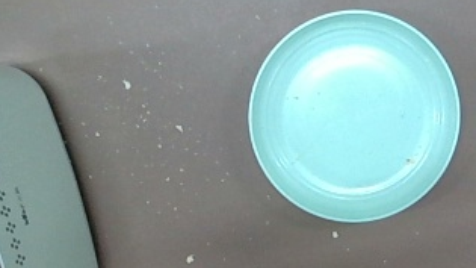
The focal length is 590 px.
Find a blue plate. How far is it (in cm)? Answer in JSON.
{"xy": [354, 105], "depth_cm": 56.3}
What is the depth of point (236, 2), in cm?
55.2
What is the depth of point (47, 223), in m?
0.501
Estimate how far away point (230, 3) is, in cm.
55.2
